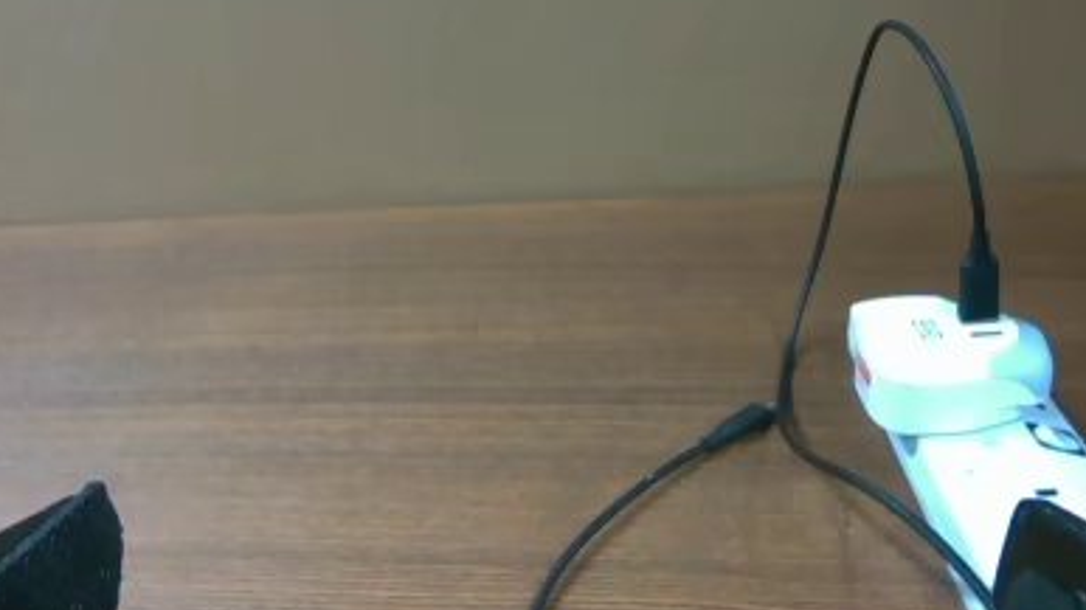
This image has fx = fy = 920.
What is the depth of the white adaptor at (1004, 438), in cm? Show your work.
True span ≈ 6.4 cm
Opposite edges: (913, 491), (1055, 410)
Span in the image = sqrt((1055 - 913)^2 + (491 - 410)^2) = 163 px
Depth = focal length * true span / span in the image = 920 * 6.4 / 163 = 36.1 cm
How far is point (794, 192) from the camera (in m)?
0.610
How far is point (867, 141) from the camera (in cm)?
60.5
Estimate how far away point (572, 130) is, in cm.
62.1
